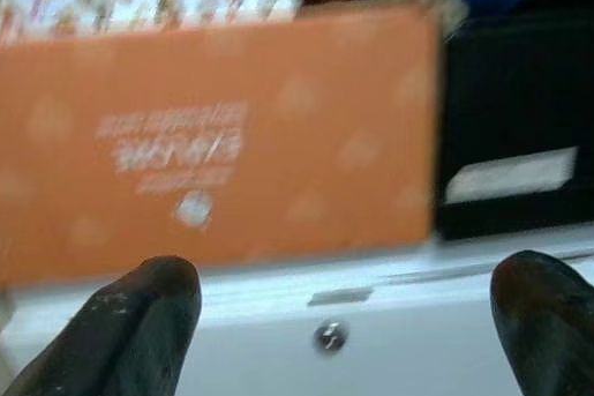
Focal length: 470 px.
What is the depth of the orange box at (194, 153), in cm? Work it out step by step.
Real span ≈ 13.2 cm
Opposite edges: (181, 31), (207, 264)
Span in pixels = √((207 − 181)² + (264 − 31)²) = 234 px
Distance = focal length × real span / span in pixels = 470 × 13.2 / 234 = 26.5 cm
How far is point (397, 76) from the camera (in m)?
0.24
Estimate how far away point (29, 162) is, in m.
0.25
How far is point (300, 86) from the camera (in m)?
0.24
